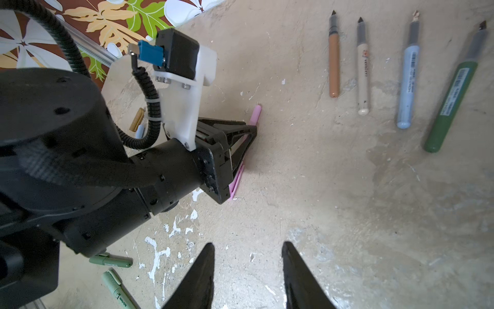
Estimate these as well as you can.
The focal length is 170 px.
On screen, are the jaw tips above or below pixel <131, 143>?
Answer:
below
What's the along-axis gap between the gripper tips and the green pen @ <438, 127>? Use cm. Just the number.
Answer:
8.2
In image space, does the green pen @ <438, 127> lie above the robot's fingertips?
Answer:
yep
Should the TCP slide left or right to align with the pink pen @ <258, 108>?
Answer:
right
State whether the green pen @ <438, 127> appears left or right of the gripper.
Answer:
right
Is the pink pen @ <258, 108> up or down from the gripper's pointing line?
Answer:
up
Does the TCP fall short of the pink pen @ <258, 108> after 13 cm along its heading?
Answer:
yep
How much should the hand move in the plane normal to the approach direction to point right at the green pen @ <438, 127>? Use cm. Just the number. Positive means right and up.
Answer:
[16.9, 3.9]
